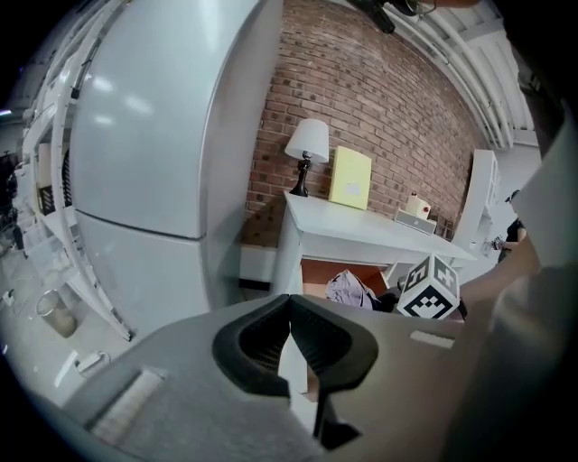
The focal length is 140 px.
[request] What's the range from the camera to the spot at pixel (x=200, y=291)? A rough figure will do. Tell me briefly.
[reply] Relative to the camera, the spot at pixel (x=200, y=291) sits at a depth of 0.24 metres.
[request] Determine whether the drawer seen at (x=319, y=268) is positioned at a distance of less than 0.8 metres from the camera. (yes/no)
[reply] yes
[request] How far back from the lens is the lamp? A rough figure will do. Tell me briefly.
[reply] The z-distance from the camera to the lamp is 0.51 metres.
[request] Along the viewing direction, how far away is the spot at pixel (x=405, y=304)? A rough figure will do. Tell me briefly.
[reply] From the viewpoint of this photo, the spot at pixel (x=405, y=304) is 0.14 metres away.
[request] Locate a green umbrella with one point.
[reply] I can't answer that: there isn't a green umbrella in the photo.
